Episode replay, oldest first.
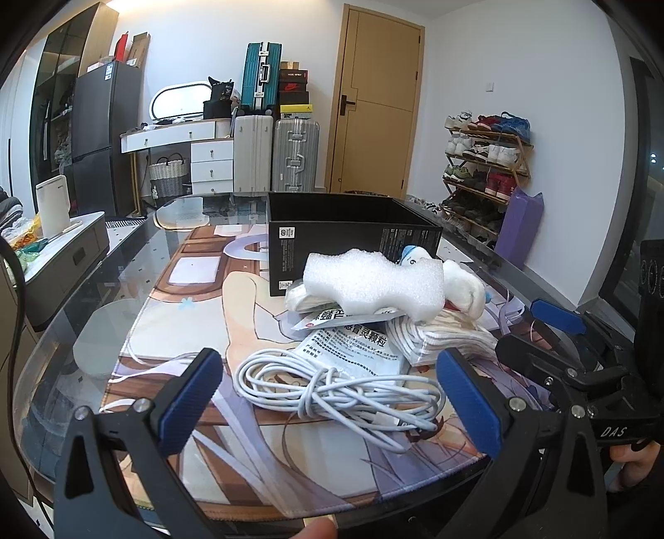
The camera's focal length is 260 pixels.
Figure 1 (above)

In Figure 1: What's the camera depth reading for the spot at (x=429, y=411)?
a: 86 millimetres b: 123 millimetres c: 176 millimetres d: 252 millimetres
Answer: b
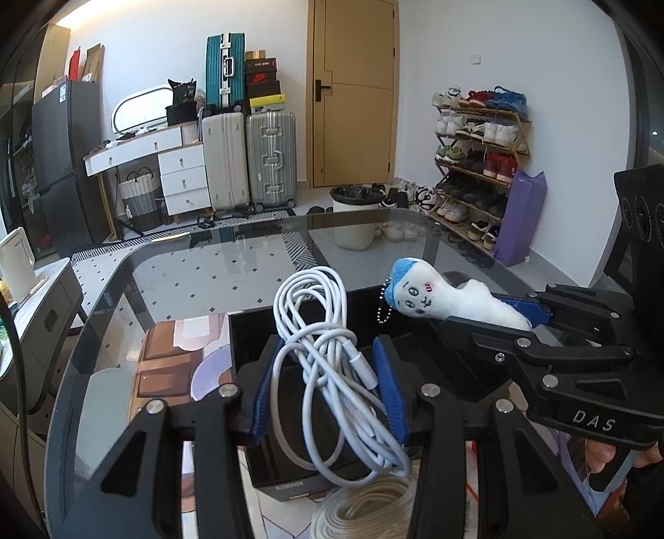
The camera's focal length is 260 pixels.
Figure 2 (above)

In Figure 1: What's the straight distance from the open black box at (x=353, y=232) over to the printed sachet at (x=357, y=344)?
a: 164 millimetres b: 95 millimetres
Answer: b
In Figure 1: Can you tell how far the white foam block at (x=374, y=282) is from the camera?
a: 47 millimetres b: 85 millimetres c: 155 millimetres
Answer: c
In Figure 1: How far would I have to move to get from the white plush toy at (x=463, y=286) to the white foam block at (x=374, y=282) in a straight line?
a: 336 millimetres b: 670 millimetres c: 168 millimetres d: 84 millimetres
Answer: d
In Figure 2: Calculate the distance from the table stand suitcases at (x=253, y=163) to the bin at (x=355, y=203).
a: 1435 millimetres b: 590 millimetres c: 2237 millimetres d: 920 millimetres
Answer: d
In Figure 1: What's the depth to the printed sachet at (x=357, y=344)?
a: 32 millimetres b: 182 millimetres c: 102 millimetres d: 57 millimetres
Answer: b
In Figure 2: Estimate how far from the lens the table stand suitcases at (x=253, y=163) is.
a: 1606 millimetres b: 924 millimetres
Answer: a
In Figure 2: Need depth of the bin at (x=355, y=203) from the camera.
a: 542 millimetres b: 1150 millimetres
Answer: b
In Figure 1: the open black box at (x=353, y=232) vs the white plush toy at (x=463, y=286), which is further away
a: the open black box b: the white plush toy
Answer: a
